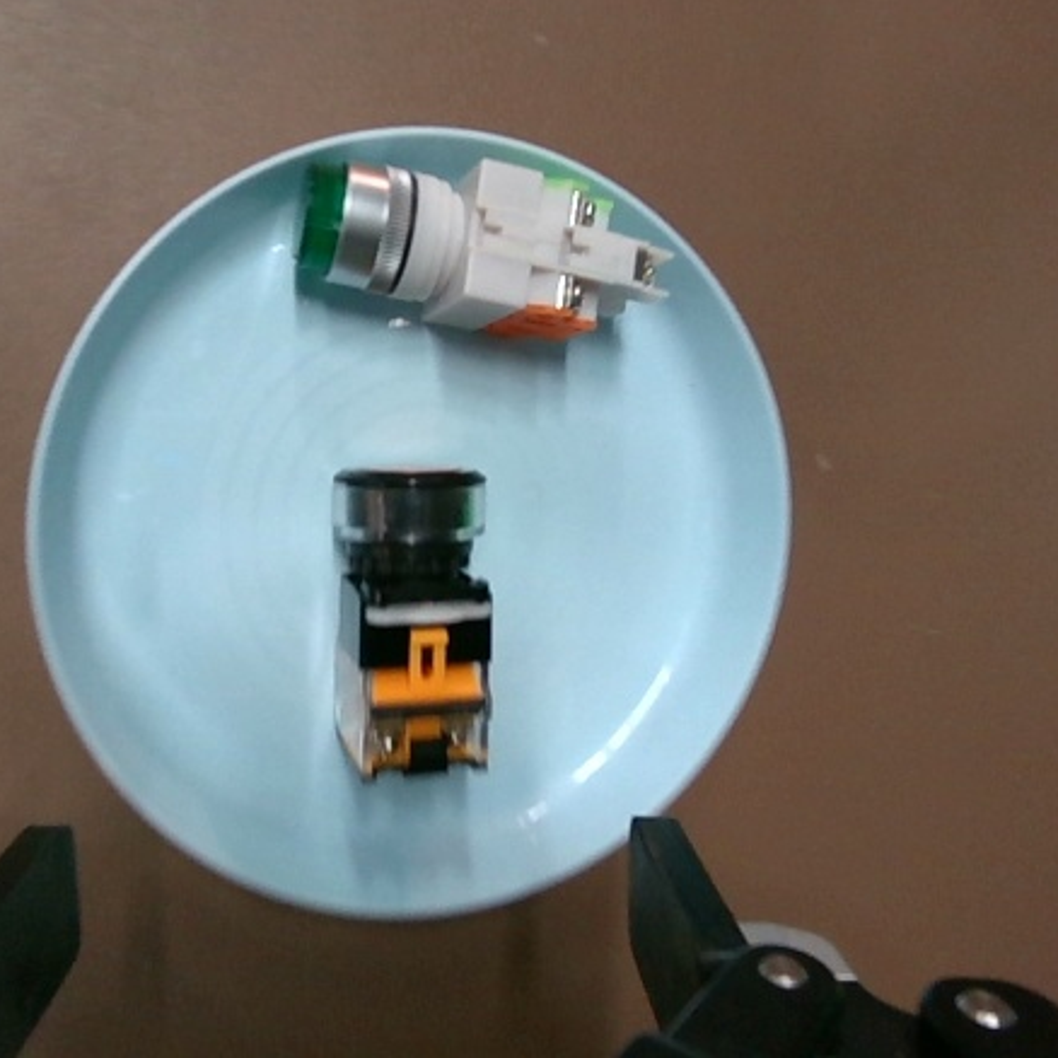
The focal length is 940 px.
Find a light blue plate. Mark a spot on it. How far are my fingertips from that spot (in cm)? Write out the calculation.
Where the fingertips would meet: pixel (360, 842), depth ≈ 16.4 cm
Light blue plate: pixel (221, 387), depth ≈ 21.9 cm
Forward = object depth − fingertip depth = 21.9 − 16.4 = 5.5 cm
Right of the fingertips ≈ -3.6 cm
Down from the fingertips ≈ -8.6 cm
Total distance = √(forward² + right² + down²) = √(5.5² + (-3.6)² + (-8.6)²) = 10.8 cm
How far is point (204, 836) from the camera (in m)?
0.215
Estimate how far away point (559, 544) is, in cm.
24.5
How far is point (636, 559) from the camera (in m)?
0.251
